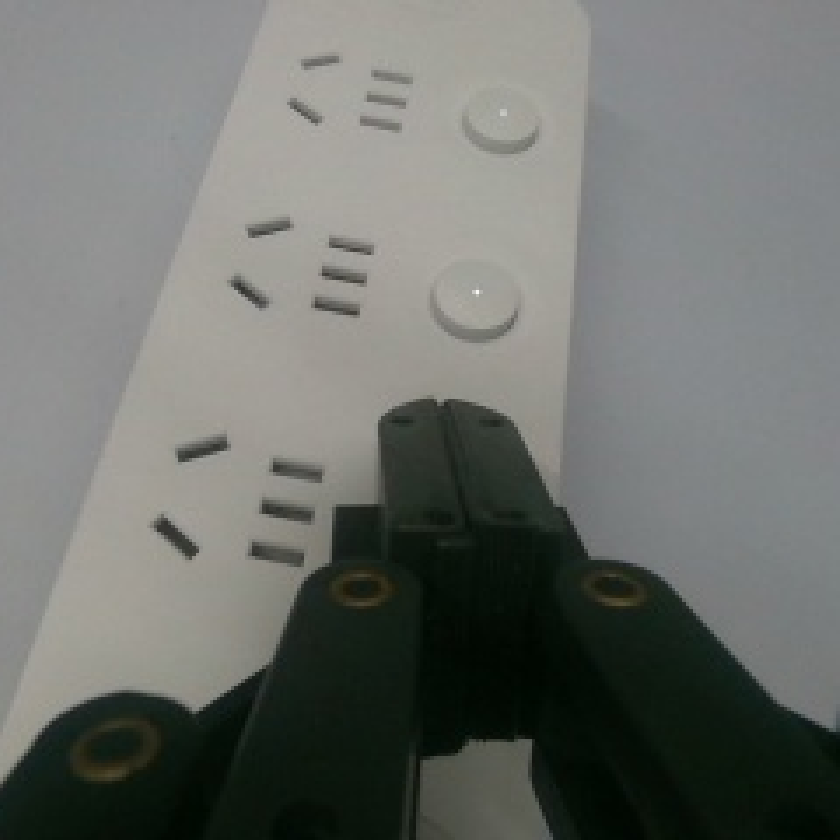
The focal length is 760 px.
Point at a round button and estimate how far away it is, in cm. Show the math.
Pixel: (477, 295)
Edges: (432, 301), (519, 301)
Size in pixels = 519 - 432 = 87 px
Physical size: about 1.4 cm
Distance = focal length * physical size / size in pixels = 760 * 1.4 / 87 = 12.2 cm
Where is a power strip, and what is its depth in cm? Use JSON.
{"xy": [369, 288], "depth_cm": 12.4}
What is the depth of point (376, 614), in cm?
6.6
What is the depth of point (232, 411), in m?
0.113
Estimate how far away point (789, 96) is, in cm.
20.1
